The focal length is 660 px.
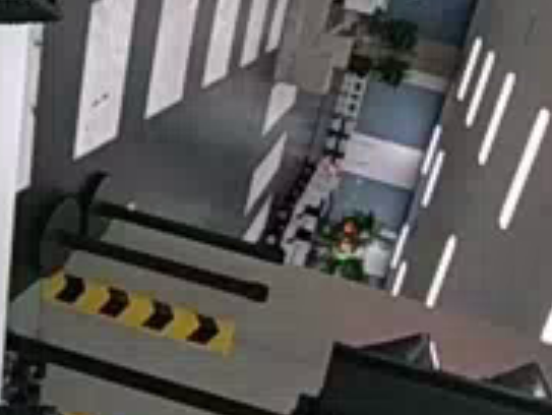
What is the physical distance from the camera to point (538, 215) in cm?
555.2

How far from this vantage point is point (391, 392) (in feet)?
5.981

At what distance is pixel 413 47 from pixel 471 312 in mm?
9608

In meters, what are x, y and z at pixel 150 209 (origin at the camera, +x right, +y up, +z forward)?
(-0.728, -0.010, 3.934)

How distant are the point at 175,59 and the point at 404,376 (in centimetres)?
229.2

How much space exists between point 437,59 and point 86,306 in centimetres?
1378.7

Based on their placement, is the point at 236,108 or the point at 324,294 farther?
the point at 236,108

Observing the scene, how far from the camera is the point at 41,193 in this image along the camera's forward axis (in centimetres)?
249.6

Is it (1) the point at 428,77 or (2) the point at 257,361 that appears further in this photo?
(1) the point at 428,77

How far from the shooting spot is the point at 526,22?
27.676ft

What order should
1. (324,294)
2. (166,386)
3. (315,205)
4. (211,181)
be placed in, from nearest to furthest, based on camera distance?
(166,386) < (324,294) < (211,181) < (315,205)

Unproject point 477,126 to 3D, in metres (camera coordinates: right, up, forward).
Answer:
(3.080, 1.235, 9.964)

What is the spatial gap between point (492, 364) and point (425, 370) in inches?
46.66

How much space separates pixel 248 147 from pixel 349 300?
3.567 metres

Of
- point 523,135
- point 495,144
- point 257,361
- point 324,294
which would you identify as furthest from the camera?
point 495,144

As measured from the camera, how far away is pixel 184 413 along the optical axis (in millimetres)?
2799

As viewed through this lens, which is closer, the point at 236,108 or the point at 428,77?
the point at 236,108

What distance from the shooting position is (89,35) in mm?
2506

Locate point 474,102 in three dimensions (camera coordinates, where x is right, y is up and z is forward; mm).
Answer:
(3321, 1760, 10914)

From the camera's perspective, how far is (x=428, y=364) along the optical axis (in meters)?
1.973

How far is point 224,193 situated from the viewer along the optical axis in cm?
592.6

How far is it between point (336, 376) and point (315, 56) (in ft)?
17.860

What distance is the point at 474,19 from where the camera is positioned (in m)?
14.299
